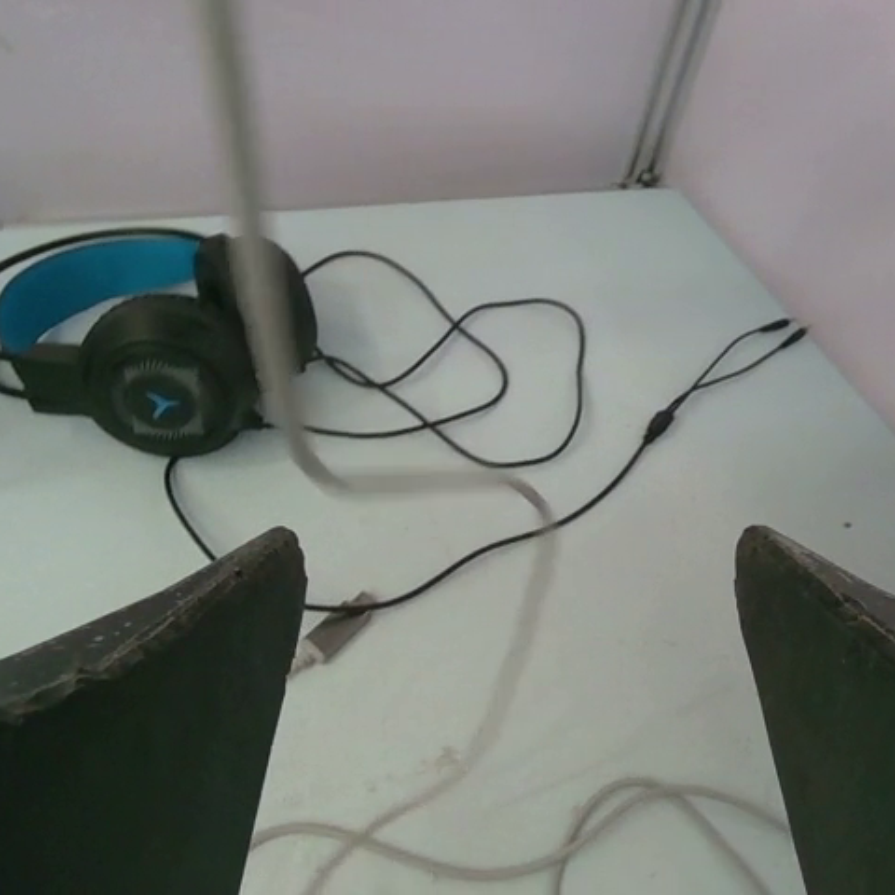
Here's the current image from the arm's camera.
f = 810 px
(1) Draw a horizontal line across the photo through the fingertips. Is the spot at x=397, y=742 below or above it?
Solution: below
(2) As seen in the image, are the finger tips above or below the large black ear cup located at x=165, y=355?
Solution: below
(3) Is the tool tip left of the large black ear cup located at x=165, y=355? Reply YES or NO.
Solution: NO
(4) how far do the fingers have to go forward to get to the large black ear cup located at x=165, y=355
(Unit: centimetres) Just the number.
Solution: 23.9
